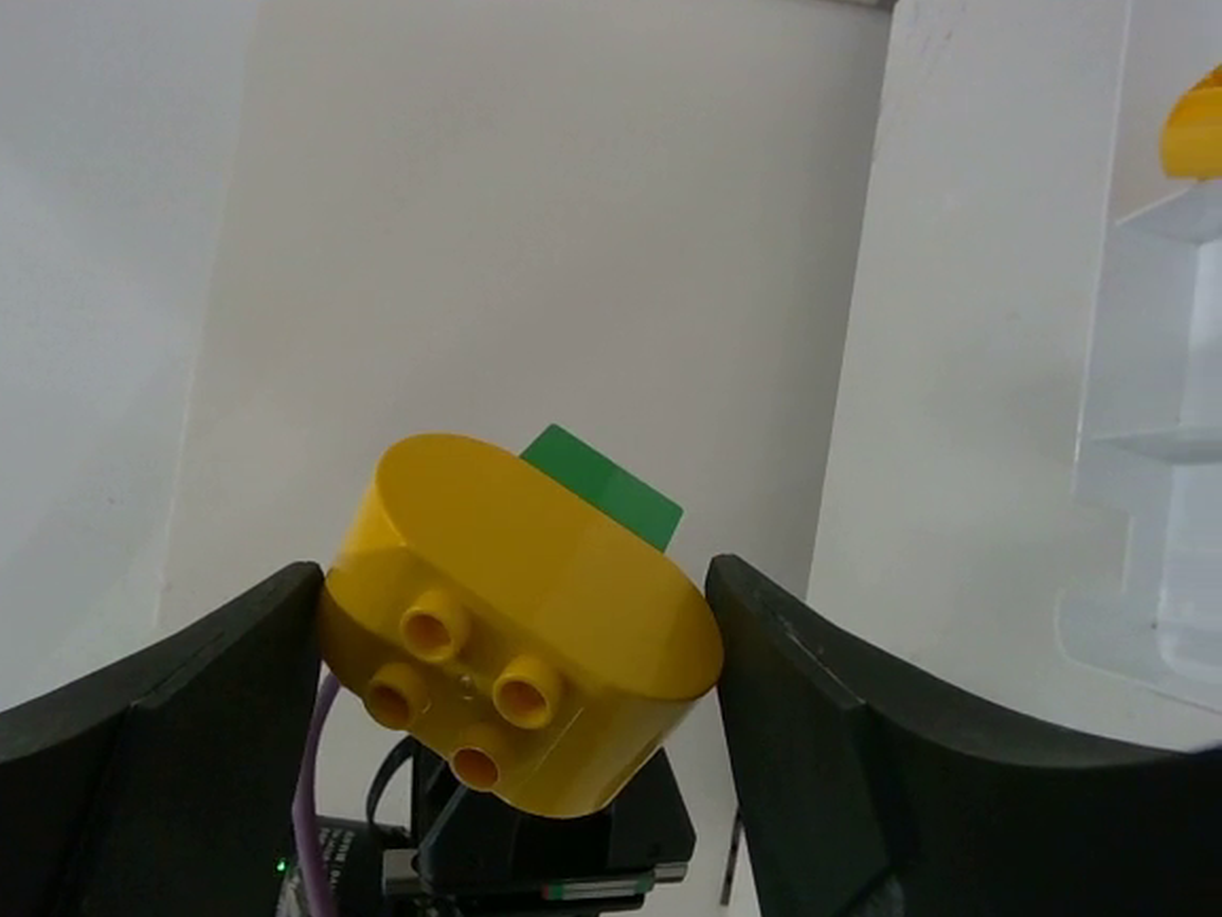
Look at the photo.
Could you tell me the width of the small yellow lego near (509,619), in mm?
Roughly 56mm
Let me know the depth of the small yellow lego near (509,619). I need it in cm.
Roughly 11.5cm
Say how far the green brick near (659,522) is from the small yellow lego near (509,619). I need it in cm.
Roughly 5.3cm
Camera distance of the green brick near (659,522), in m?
Roughly 0.160m
